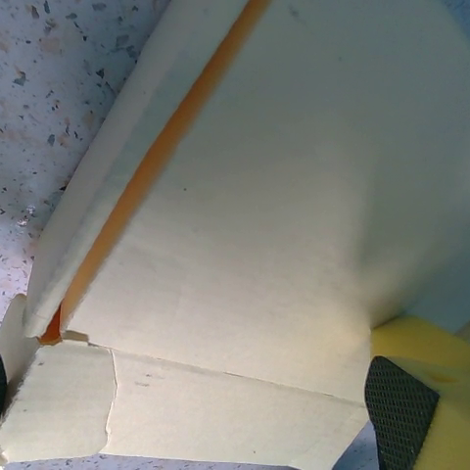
To line the gripper up with the paper box at 278,225, it should move 2.3 cm right and 3.1 cm up.
Aligning the claw with the orange strip at 152,166 in the tool frame takes 0.7 cm left and 4.9 cm up.
